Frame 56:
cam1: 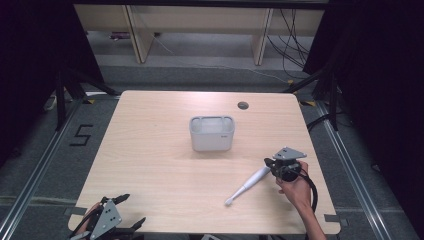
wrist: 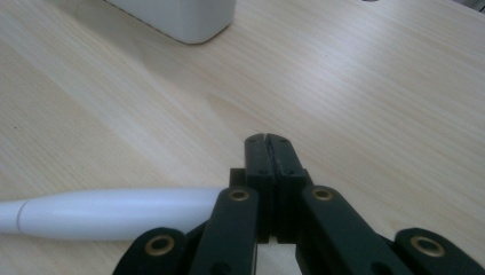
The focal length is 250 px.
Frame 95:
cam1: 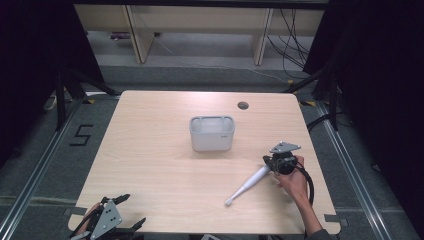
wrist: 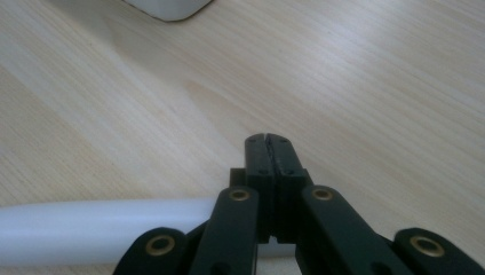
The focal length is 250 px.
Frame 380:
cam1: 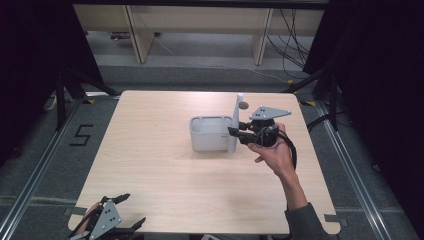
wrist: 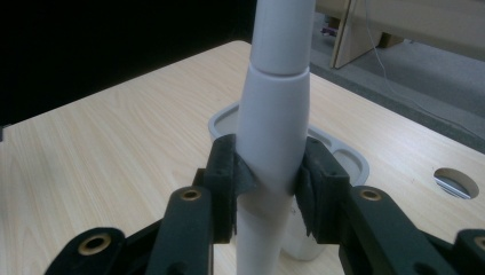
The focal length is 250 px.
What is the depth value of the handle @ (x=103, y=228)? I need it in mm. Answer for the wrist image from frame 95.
90 mm
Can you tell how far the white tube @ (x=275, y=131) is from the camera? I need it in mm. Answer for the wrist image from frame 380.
81 mm
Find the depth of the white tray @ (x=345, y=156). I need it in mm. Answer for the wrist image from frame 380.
225 mm
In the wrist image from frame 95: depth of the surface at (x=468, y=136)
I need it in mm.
163 mm
